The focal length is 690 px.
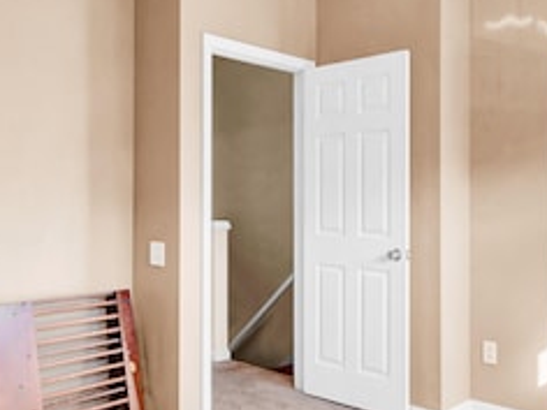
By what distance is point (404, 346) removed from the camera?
399cm

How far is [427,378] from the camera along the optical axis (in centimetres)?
396

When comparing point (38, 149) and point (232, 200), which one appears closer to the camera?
point (38, 149)

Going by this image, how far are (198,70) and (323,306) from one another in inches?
67.0

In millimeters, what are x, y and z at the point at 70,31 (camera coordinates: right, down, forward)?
(-1017, -879, 3603)

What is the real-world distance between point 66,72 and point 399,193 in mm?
1936

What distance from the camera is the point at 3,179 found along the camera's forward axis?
11.0ft

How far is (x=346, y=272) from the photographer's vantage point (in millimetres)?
4285

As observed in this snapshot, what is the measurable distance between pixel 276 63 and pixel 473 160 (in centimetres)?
133

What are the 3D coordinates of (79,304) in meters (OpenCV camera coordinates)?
(-0.97, 0.51, 3.59)

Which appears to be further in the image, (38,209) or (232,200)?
(232,200)

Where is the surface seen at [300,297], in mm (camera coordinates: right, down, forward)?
(187, 615, 4569)

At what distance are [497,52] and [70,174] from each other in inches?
97.6

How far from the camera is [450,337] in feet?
13.0

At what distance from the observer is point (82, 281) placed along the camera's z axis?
12.0 feet

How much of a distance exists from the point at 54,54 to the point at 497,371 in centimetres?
300

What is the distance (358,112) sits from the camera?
4.22 metres

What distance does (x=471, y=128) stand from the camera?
13.5 ft

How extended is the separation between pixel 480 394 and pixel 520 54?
6.60 feet

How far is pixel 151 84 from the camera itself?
376cm
